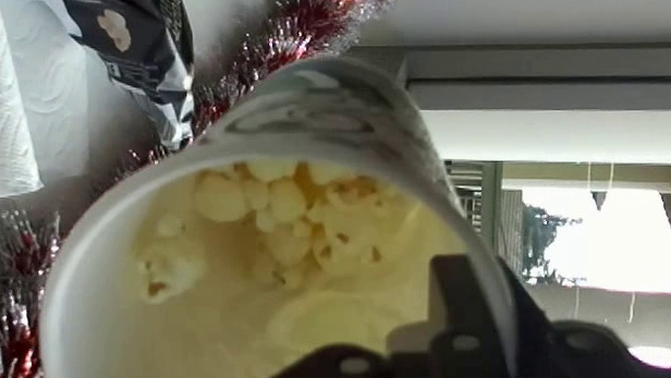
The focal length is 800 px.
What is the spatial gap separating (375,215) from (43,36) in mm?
252

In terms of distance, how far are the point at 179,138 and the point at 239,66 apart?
0.857 ft

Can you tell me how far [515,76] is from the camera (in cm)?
138.9

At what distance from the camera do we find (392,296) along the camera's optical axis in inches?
7.54

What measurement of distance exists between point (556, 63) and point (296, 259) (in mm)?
1269

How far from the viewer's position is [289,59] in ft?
2.28

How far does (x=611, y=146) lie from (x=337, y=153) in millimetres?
1376

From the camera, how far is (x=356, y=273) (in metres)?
0.20

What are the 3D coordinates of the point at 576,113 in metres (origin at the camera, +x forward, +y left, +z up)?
(1.368, -0.411, 0.127)

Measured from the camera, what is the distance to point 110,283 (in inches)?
6.59

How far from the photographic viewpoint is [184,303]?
18.5 cm

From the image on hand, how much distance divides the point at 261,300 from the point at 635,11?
51.05 inches

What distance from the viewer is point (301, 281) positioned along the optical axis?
19.7 centimetres

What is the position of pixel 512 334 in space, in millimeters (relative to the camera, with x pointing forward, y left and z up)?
(136, -30, -25)

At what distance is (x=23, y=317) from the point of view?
316 millimetres

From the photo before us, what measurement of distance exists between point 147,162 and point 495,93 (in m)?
0.99

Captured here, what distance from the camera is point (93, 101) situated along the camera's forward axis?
1.414 feet

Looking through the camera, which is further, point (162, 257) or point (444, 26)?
point (444, 26)

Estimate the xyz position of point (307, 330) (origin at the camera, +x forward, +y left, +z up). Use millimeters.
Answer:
(190, 7, -34)
